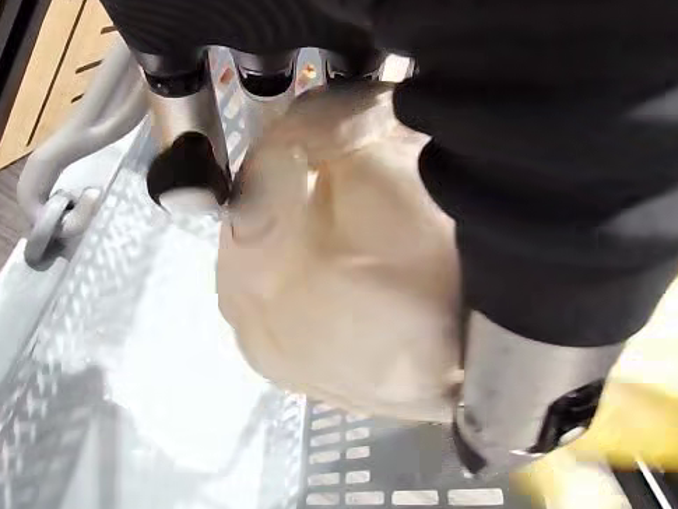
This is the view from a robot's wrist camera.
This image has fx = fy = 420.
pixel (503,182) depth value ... 6.0 cm
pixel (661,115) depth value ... 4.7 cm
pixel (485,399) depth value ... 8.6 cm
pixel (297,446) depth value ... 35.7 cm
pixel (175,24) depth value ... 8.6 cm
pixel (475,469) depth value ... 9.8 cm
